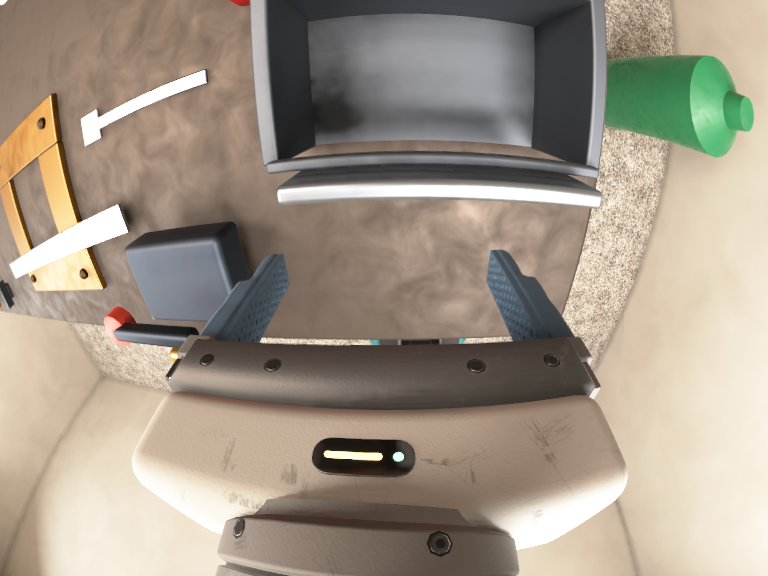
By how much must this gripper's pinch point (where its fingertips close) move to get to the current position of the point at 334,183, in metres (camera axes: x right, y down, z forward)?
(-0.033, -0.057, 0.026)

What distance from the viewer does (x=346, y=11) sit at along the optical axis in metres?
0.231

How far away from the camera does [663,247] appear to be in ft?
3.625

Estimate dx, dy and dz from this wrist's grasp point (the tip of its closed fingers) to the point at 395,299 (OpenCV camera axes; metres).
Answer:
(0.016, 0.028, 0.290)

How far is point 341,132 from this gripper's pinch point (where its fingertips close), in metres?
0.244

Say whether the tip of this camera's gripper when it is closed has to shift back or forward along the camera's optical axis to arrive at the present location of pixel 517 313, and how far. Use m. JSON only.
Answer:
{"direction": "back", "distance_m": 0.045}

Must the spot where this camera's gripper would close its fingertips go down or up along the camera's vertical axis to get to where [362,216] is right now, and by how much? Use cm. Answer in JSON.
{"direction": "up", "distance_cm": 8.0}

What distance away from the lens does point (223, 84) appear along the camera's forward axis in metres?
0.289

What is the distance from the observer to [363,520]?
0.118 ft

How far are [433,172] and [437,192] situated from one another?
2.5cm

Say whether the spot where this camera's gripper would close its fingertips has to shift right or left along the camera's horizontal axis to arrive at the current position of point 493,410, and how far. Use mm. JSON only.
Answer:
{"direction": "right", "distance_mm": 22}

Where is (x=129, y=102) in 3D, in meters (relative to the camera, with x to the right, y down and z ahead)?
(-0.371, -0.271, 0.278)

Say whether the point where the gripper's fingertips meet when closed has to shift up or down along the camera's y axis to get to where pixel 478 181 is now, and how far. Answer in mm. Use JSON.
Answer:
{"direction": "up", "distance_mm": 58}

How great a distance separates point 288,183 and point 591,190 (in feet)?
0.716

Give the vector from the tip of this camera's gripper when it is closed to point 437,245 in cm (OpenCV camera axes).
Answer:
(7.0, -4.6, 24.1)

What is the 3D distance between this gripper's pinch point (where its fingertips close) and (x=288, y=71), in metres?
0.214

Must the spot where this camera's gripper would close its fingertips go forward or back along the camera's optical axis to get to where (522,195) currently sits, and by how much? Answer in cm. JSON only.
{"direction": "forward", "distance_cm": 2.3}

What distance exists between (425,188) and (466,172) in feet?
0.138

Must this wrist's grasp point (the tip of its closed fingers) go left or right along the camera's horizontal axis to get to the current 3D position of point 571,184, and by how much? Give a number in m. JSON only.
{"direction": "right", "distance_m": 0.139}

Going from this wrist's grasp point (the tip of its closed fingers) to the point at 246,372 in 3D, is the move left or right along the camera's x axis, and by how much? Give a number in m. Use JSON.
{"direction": "left", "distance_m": 0.036}
